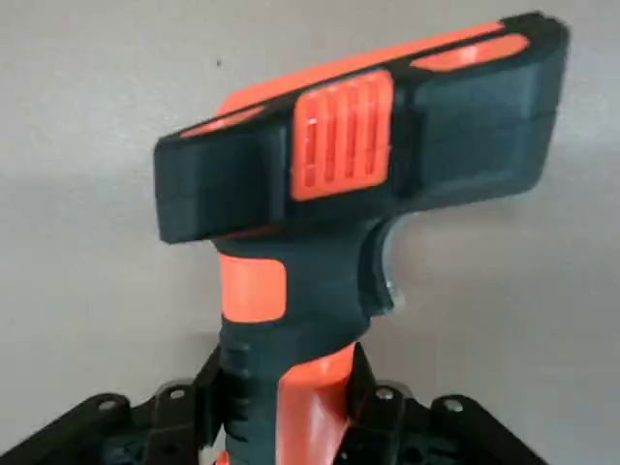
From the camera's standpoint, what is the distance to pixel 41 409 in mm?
174

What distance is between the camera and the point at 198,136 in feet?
0.280

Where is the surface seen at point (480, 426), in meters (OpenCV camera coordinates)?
(0.041, 0.046, 0.091)

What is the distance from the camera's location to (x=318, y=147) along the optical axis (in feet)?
0.270

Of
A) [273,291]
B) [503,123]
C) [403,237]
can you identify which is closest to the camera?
[503,123]

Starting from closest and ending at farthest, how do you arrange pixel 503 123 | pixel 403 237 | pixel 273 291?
pixel 503 123
pixel 273 291
pixel 403 237

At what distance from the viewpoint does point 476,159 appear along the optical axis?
0.080 metres

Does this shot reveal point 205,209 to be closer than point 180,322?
Yes

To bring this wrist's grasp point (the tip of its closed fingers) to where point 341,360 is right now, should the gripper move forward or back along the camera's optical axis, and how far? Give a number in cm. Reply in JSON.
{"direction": "back", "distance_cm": 4.1}

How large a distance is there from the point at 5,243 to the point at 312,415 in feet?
0.479

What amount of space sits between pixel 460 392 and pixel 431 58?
145 mm

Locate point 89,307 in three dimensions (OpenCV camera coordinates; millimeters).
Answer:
(-97, 30, 163)

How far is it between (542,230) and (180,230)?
0.139m

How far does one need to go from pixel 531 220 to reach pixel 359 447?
0.119 meters

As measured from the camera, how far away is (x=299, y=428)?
11.8 cm

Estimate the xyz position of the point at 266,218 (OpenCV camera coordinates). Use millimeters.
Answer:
(-10, -5, 88)

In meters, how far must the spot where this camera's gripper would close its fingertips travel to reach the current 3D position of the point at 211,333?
0.037

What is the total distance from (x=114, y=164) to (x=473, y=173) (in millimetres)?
134

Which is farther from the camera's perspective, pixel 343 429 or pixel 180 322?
pixel 180 322

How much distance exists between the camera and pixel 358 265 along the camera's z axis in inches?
4.21

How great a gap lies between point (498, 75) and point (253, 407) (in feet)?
0.363

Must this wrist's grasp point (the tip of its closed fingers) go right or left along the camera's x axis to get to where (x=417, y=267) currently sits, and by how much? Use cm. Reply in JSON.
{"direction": "right", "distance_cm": 5.2}

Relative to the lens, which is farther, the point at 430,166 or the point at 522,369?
the point at 522,369

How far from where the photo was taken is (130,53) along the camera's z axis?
0.141 meters

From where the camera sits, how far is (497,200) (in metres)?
0.150

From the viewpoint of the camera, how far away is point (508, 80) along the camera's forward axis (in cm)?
7.4

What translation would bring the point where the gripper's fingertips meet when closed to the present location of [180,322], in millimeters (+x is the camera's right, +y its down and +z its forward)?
(-49, -14, 7)
